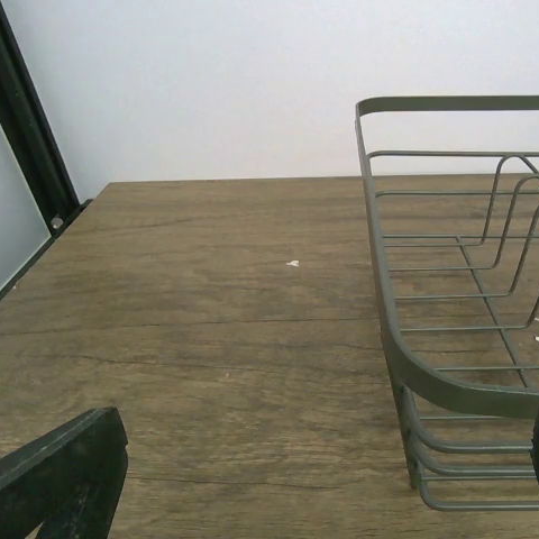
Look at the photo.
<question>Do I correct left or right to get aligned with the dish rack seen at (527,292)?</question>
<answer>Looks like right.</answer>
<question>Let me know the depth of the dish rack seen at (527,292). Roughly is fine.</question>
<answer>Approximately 310 millimeters.</answer>
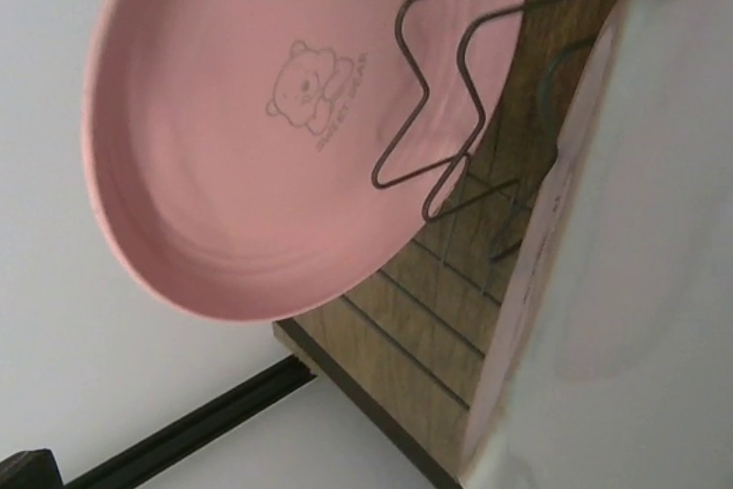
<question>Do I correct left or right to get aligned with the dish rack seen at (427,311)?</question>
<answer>Looks like right.</answer>
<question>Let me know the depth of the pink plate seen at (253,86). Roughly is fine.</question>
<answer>Approximately 202 millimeters.</answer>
